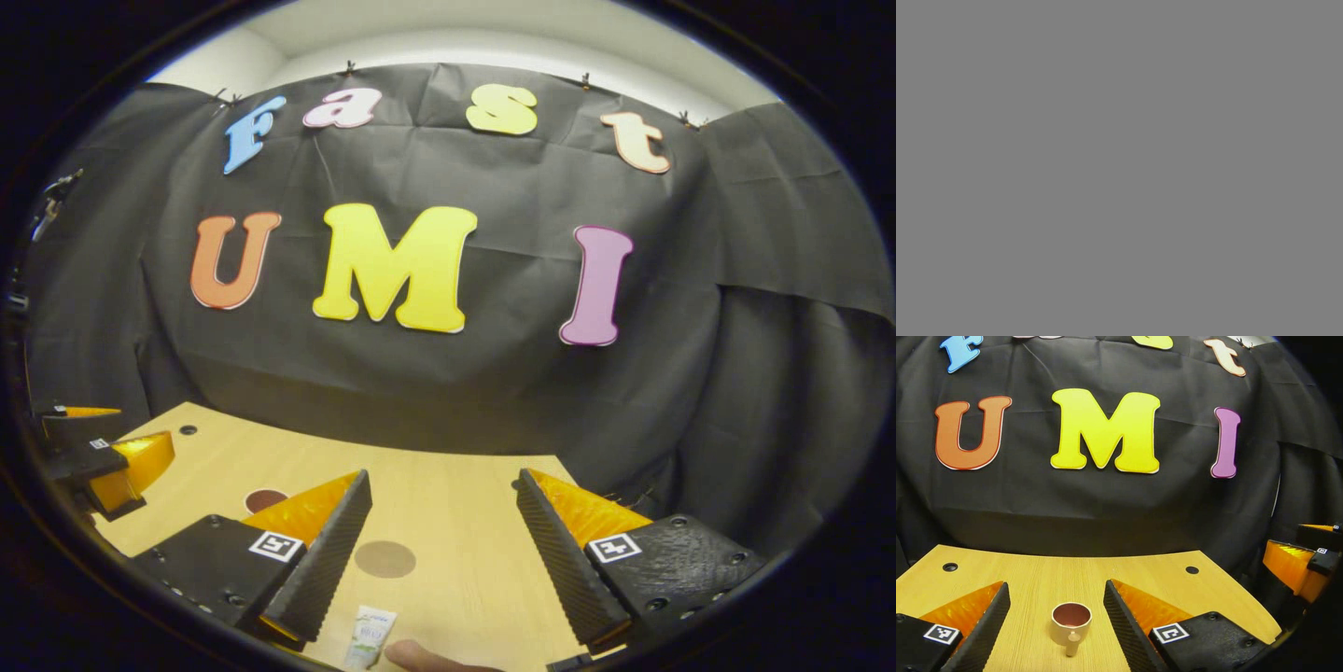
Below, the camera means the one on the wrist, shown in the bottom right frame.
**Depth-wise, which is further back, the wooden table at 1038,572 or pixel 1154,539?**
Pixel 1154,539.

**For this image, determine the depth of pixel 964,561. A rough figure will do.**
45 cm.

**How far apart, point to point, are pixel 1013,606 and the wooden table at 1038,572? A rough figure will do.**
16 cm.

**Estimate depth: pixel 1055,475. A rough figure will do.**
57 cm.

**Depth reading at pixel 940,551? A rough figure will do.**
45 cm.

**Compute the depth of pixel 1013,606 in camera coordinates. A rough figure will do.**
35 cm.

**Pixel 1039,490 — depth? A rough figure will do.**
57 cm.

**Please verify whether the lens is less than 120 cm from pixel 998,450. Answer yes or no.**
Yes.

